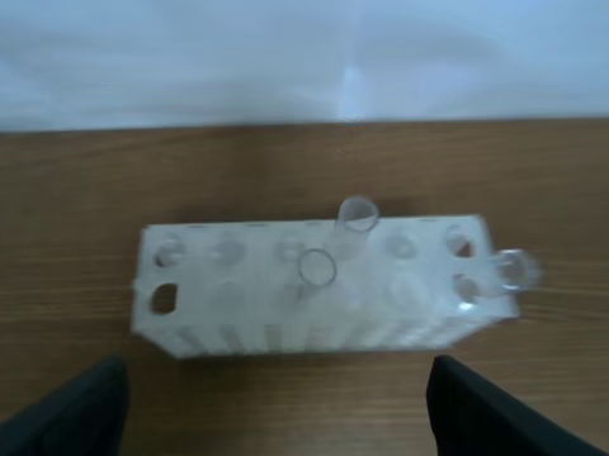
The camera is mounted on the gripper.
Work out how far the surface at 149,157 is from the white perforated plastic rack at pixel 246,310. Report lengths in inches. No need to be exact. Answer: Approximately 8 inches.
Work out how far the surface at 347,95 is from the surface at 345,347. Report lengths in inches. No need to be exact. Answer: Approximately 8 inches.
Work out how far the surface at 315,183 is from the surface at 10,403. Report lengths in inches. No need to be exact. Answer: Approximately 10 inches.
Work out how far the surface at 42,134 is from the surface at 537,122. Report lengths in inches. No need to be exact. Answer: Approximately 17 inches.
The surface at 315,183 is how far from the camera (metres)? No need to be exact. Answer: The camera is 0.34 metres from the surface at 315,183.
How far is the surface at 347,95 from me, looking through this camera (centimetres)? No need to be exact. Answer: About 34 centimetres from the camera.
